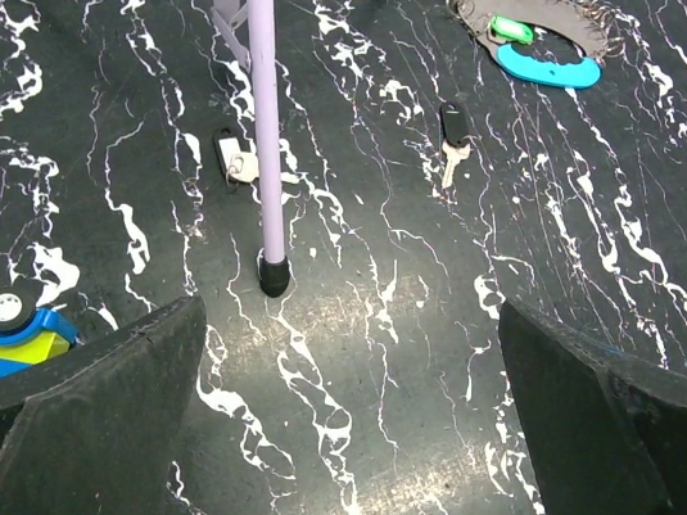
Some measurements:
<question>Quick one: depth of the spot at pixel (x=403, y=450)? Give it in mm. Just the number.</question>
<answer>350</answer>
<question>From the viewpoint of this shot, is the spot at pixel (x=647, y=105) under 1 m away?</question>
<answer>yep</answer>
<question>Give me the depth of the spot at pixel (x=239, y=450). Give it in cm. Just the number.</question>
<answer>32.7</answer>
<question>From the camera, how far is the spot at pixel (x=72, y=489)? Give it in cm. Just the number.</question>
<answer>8.2</answer>
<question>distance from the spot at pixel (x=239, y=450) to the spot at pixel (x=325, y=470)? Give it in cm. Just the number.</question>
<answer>5.8</answer>
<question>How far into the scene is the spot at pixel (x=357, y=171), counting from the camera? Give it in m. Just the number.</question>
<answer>0.411</answer>
